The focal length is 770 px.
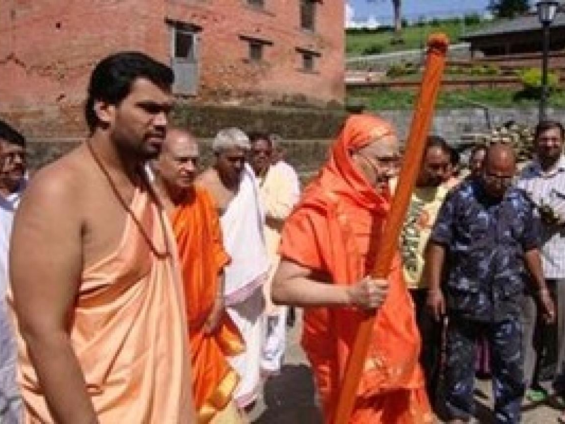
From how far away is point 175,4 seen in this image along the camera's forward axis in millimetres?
18658

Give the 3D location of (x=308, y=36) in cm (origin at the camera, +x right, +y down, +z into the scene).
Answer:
(85, -570, 2502)

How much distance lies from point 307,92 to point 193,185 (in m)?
21.7

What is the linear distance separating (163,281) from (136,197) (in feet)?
0.82

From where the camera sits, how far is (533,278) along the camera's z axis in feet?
15.1

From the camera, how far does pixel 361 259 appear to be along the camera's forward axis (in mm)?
3031

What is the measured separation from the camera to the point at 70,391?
1.87 m

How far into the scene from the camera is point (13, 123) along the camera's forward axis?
19.0 m

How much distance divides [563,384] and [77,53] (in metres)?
15.1

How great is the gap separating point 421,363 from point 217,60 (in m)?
16.4

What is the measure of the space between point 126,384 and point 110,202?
19.2 inches

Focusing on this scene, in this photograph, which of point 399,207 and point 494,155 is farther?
point 494,155

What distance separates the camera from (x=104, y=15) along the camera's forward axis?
17.5 m

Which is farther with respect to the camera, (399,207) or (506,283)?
(506,283)

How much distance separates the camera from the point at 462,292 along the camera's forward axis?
4490 millimetres

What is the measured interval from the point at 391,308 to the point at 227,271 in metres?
2.02

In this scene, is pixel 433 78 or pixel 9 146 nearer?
pixel 433 78

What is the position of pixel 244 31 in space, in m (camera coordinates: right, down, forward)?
(-1.06, -5.07, 21.67)

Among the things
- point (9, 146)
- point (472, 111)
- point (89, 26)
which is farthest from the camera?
point (472, 111)

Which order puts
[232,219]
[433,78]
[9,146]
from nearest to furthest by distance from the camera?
[433,78], [9,146], [232,219]

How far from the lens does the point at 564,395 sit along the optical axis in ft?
17.3

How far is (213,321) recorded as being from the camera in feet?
12.8

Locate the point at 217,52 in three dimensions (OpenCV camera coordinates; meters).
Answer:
(-1.74, -4.28, 20.66)
